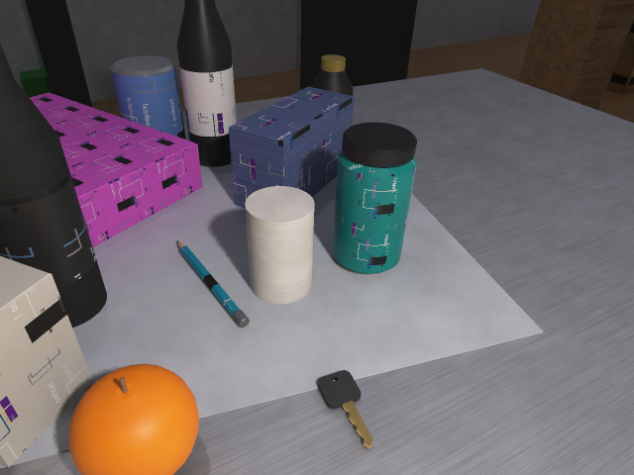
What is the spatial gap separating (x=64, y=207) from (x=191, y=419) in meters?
0.168

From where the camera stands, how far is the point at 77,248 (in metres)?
0.331

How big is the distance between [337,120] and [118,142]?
238mm

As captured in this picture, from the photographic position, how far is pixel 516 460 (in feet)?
0.922

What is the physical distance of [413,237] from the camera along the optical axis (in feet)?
1.531

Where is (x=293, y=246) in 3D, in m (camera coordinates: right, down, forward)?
(-0.018, 0.007, 0.352)

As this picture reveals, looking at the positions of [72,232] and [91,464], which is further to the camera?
[72,232]

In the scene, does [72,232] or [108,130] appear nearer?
[72,232]

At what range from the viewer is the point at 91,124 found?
1.761 feet

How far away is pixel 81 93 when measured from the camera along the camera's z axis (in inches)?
83.52

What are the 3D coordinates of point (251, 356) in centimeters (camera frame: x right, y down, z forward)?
(-4.8, 8.7, 33.7)

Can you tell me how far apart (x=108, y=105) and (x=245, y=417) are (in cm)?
260.9

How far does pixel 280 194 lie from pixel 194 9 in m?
0.257

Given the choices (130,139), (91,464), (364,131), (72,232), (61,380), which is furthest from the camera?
(130,139)

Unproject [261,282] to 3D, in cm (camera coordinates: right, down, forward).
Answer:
(-4.5, 3.6, 37.5)

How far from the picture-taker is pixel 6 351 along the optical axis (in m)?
0.245

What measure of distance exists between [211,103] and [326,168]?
0.496 feet

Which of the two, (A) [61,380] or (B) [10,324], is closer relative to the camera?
(B) [10,324]

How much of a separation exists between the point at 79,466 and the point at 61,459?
0.054 metres

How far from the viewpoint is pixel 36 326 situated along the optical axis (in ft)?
0.848

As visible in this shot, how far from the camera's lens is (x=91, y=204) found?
1.371 ft

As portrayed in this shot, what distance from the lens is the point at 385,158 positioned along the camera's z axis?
34.8 centimetres

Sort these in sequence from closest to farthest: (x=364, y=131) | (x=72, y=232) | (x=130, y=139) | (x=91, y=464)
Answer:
(x=91, y=464) → (x=72, y=232) → (x=364, y=131) → (x=130, y=139)
